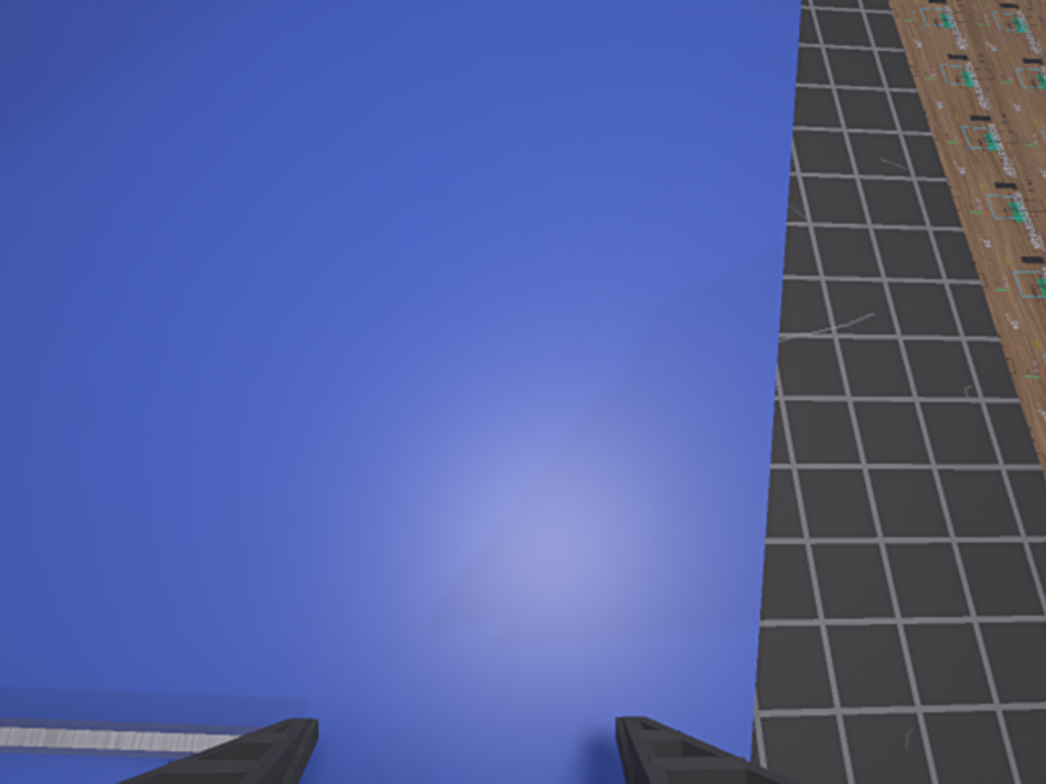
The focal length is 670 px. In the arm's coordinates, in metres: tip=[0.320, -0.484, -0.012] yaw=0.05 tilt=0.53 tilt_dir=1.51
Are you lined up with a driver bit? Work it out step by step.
Driver bit: pixel (59, 735)
Spot straight below the gripper: (467, 720)
Gap right in the image ≈ -0.087 m
Gap up in the image ≈ -0.002 m
Image right, in the arm's axes = (cos(yaw), sin(yaw)) = (cos(0.05), sin(0.05)) = (0.999, 0.050)
Image up, in the arm's axes = (-sin(yaw), cos(yaw)) = (-0.050, 0.999)
Move = gap right * image right + gap up * image up = -0.087 * (0.999, 0.050) + (-0.002) * (-0.050, 0.999) = (-0.087, -0.006) m
Goal = tip + move = (0.320, -0.484) + (-0.087, -0.006) = (0.233, -0.490) m
Length of the move = sqrt((-0.087)^2 + (-0.006)^2) = 0.087 m
Lined up (within 0.02 m)? 0.087 >= 0.02, so no
